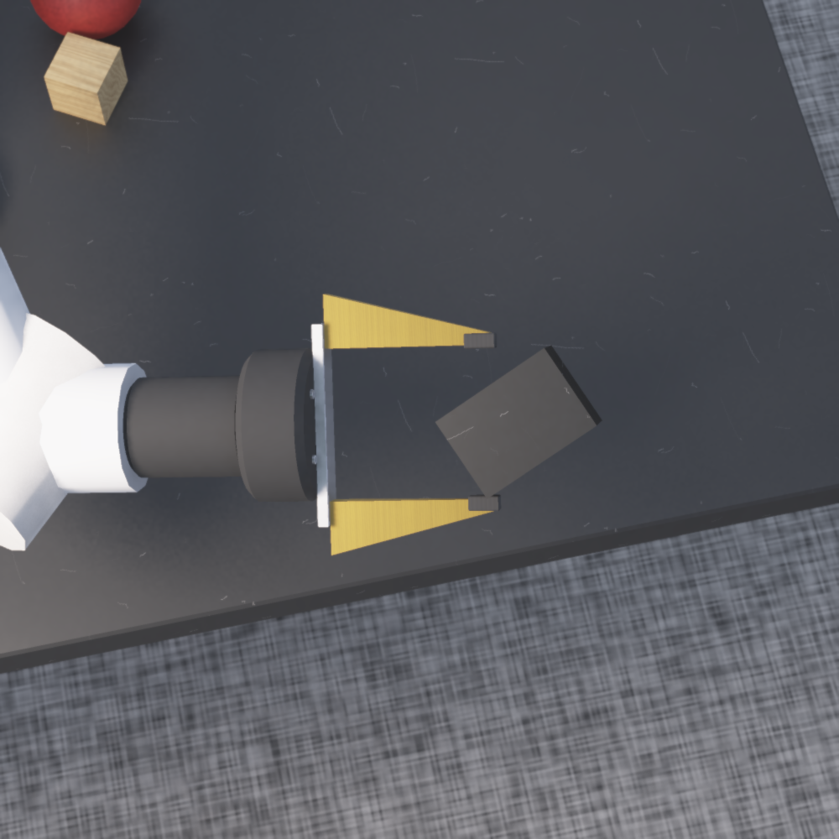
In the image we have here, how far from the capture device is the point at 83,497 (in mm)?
1287

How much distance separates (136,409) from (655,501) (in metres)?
0.351

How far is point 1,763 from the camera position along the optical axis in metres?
2.083

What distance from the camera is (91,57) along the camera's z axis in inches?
54.38

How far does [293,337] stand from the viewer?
133.3cm

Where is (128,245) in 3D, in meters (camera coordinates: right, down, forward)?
(-0.189, -0.113, 1.363)

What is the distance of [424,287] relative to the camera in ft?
4.422

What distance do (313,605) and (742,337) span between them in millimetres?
320

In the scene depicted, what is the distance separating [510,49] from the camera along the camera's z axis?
1.426 meters

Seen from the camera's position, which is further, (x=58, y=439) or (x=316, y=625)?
(x=316, y=625)

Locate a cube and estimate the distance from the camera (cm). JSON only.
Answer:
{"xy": [85, 78], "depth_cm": 137.4}

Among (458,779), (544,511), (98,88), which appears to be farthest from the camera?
(458,779)

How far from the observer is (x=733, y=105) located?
4.610 ft

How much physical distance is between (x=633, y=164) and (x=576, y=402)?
365 mm

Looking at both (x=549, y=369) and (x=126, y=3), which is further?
(x=126, y=3)

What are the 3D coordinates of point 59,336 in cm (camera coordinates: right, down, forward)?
(-18.9, -4.4, 110.7)

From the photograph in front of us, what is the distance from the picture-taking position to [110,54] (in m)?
1.382

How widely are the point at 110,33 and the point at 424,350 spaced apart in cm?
31.3
